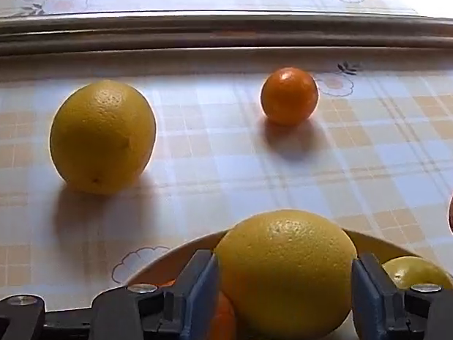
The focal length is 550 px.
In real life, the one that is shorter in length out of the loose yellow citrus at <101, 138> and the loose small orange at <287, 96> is the loose small orange.
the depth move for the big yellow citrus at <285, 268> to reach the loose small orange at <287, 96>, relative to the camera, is farther
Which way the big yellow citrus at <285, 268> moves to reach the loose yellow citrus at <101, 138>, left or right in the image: left.
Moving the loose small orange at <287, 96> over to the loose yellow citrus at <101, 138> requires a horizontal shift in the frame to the left.
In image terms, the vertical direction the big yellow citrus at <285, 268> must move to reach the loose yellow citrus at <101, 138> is up.
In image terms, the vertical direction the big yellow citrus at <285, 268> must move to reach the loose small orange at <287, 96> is up.
